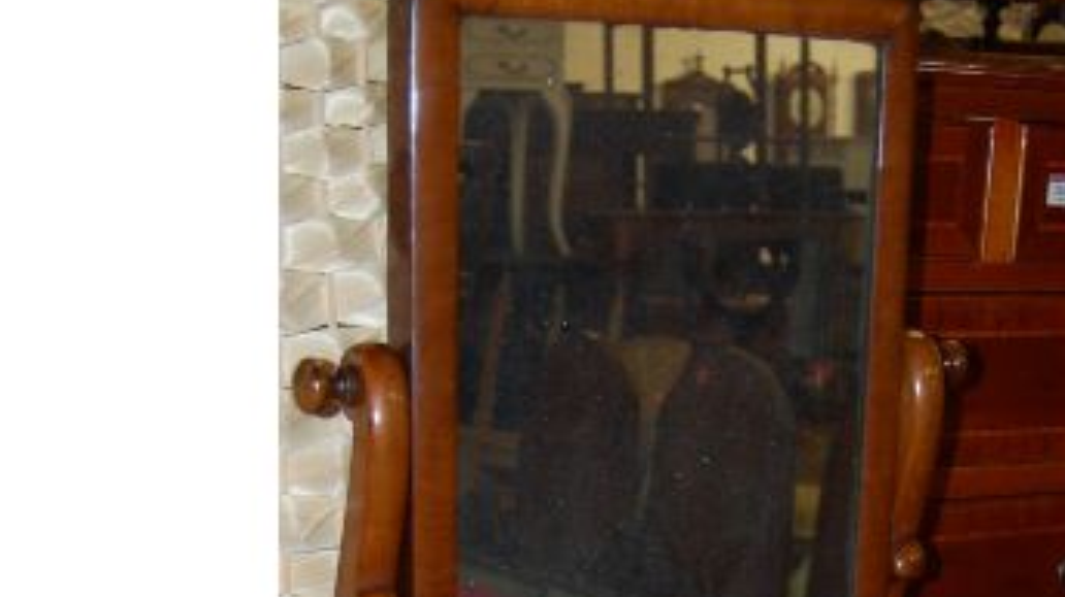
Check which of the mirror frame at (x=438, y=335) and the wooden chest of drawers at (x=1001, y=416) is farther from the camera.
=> The wooden chest of drawers.
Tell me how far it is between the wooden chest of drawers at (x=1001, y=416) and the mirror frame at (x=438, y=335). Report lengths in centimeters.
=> 60.9 centimeters.
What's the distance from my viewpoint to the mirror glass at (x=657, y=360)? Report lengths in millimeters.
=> 1841 millimeters.
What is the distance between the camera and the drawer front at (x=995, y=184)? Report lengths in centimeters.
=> 214.1 centimeters.
